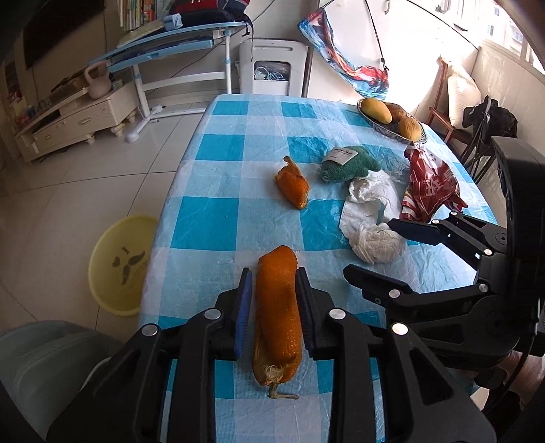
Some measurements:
Q: What is the range offset of the table @ x=218, y=218 behind the long orange peel @ x=278, y=314?
A: 6.3 cm.
Q: Estimate how far from the lens the yellow basin @ x=118, y=264 is.
A: 40.4 cm.
Q: Which one's nearer, the crumpled white tissue @ x=375, y=244 or the point at x=318, y=201?
A: The crumpled white tissue @ x=375, y=244.
Q: From the camera's point of view, is the point at x=145, y=125 or the red plastic bag @ x=431, y=186 farther away?
A: The point at x=145, y=125.
Q: For this image, determine the depth of the point at x=144, y=204.
A: 72.2 cm.
Q: Say how much deeper the point at x=239, y=181 sits than the point at x=166, y=261.
A: 5.8 cm.
Q: Determine whether the point at x=408, y=243 is located at a distance greater than 8.6 cm from the camera. (yes/no)
A: Yes.
